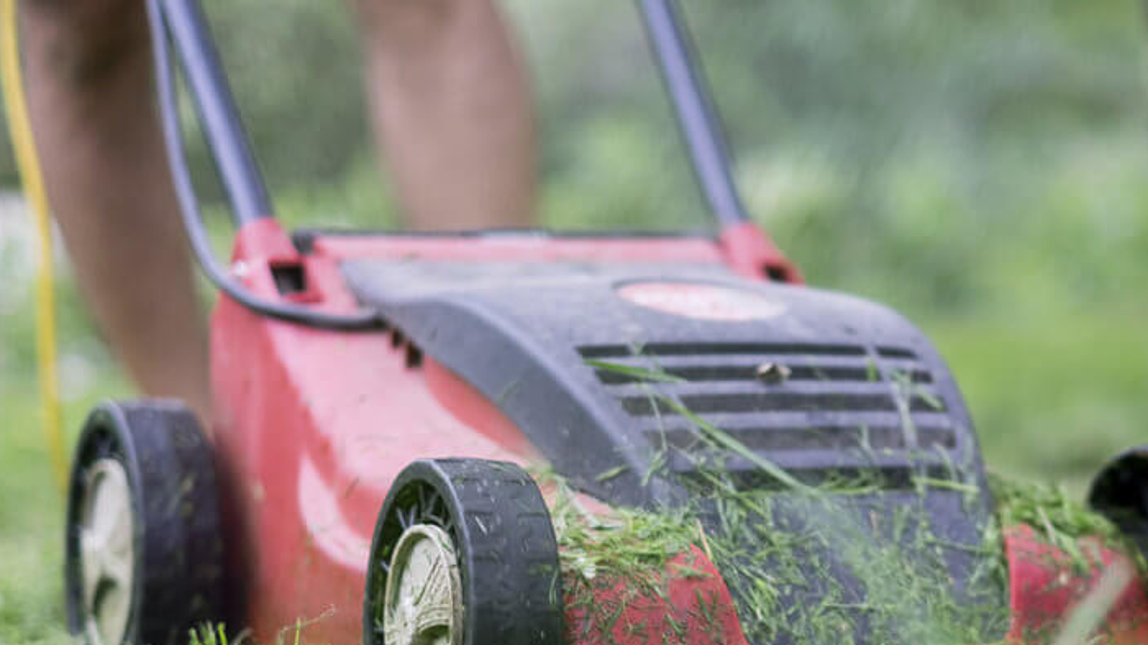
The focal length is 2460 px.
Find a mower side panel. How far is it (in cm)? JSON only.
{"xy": [323, 463], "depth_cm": 130.6}
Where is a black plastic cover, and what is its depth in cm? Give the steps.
Position in the image: (738, 430)
Opposite edges: (345, 265), (1004, 581)
Span in the image = sqrt((1004 - 345)^2 + (581 - 265)^2) = 731 px
True span: about 37.6 cm
Distance from the camera = focal length * true span / span in the image = 2460 * 37.6 / 731 = 126.5 cm
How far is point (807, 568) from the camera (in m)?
1.21
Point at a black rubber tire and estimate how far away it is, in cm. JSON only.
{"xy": [154, 521], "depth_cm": 138.1}
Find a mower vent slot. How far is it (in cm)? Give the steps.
Position in the image: (786, 412)
Opposite edges: (599, 381), (961, 435)
Span in the image = sqrt((961 - 599)^2 + (435 - 381)^2) = 366 px
True span: about 19.0 cm
Distance from the camera = focal length * true span / span in the image = 2460 * 19.0 / 366 = 127.7 cm
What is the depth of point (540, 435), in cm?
124.7
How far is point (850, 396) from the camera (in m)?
1.30
